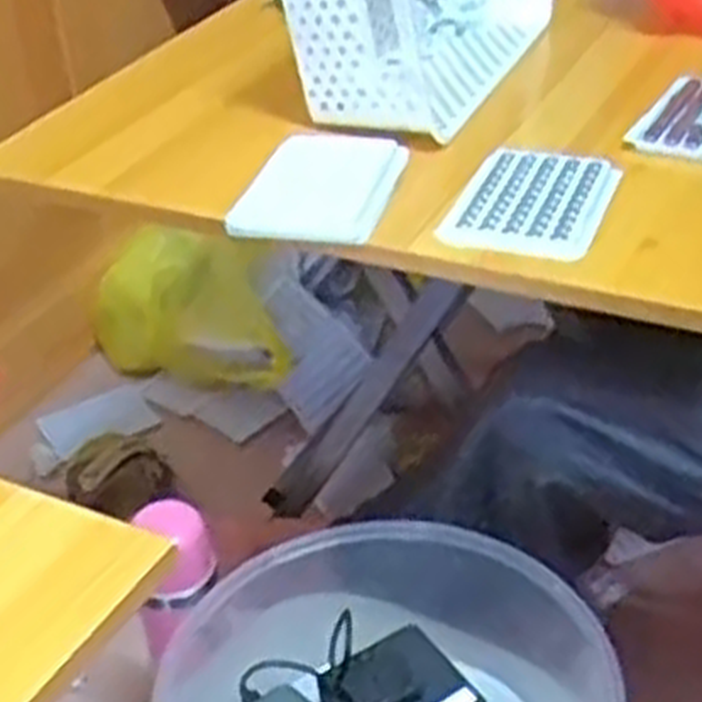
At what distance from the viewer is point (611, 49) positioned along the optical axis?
102.6 centimetres

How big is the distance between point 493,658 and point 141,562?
0.287 m

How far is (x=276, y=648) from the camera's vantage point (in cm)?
71.6

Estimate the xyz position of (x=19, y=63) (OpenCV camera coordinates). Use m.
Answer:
(-0.398, -0.345, 1.406)

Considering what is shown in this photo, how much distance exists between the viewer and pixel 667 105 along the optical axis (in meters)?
0.861

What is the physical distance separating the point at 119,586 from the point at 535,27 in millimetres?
691

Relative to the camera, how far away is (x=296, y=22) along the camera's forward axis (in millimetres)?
861

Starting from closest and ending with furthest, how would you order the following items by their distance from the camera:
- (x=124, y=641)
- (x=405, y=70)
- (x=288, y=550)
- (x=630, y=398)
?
(x=288, y=550)
(x=630, y=398)
(x=405, y=70)
(x=124, y=641)

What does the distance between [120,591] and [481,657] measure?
29.6 cm

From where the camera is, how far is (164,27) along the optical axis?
156.5 cm

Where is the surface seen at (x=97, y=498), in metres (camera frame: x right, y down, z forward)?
(-0.277, 0.161, 1.273)

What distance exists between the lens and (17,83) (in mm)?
1419

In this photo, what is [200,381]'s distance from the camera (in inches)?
57.23

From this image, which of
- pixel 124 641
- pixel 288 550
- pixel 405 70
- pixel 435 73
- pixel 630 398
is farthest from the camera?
pixel 124 641

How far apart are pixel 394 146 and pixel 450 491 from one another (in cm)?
25.6

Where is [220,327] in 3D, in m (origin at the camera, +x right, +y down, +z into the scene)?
(-0.164, -0.030, 1.469)

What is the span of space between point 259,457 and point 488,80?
63.1cm

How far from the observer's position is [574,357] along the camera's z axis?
802 millimetres

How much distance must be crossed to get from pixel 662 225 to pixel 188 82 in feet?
1.454

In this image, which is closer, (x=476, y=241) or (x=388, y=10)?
(x=476, y=241)

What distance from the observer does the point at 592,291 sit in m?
0.698

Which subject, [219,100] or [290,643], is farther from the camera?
[219,100]

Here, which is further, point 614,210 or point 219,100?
point 219,100
